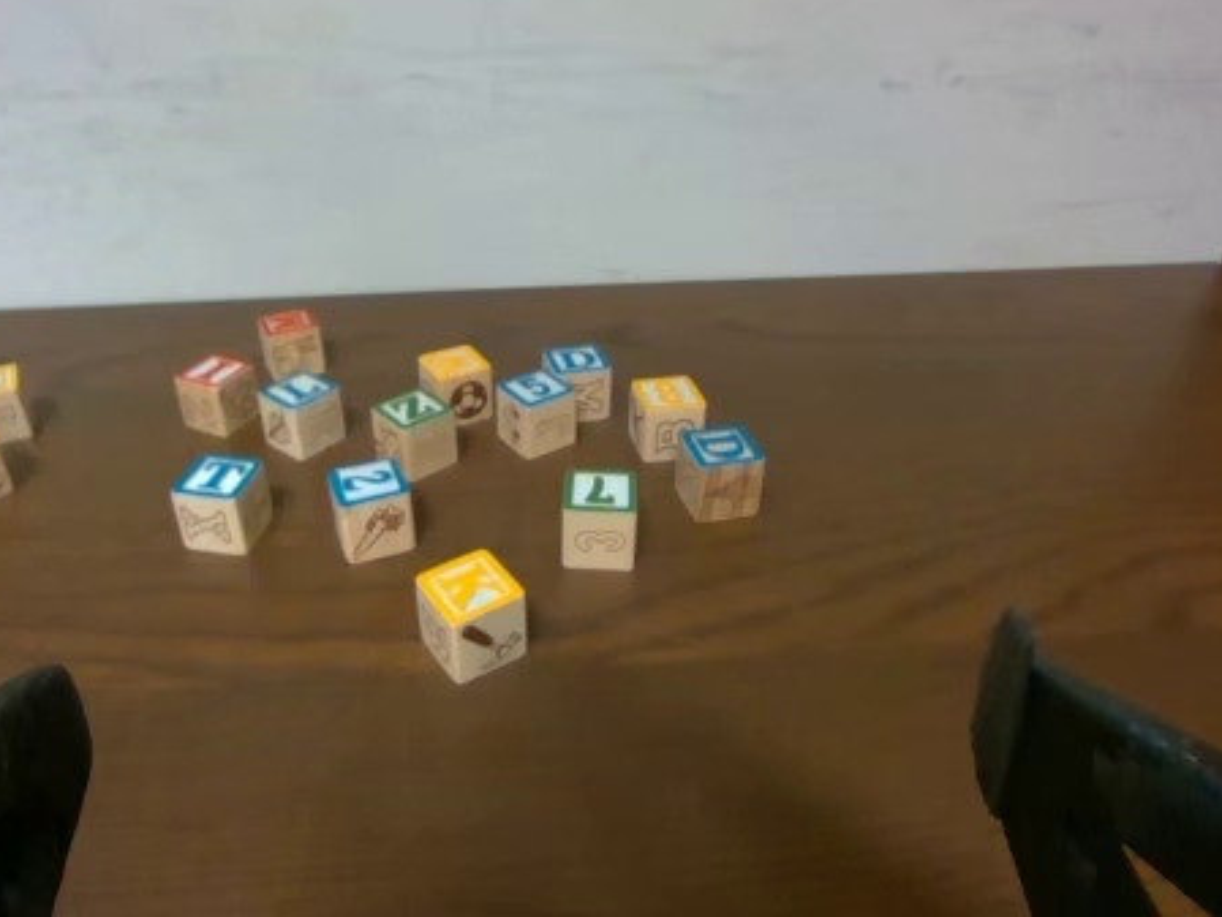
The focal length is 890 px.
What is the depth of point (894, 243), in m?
0.63
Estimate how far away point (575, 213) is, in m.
0.60
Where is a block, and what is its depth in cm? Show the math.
Position in the image: (466, 591)
Opposite edges: (452, 563), (494, 669)
Apparent size = √((494 − 452)² + (669 − 563)²) = 114 px
True size ≈ 4.0 cm
Distance = focal length × true size ÷ apparent size = 890 × 4.0 ÷ 114 = 31.2 cm
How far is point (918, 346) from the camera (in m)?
0.54
